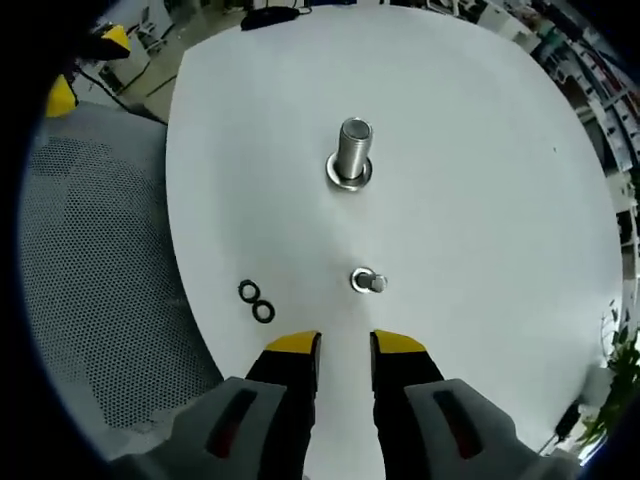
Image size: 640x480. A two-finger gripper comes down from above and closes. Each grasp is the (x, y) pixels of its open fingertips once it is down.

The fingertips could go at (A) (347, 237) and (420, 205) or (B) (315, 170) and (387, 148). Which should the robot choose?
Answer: B

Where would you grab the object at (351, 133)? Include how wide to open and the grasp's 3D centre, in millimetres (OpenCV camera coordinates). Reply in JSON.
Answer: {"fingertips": [[321, 151], [380, 163]], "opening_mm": 42, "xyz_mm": [12, -58, 139]}

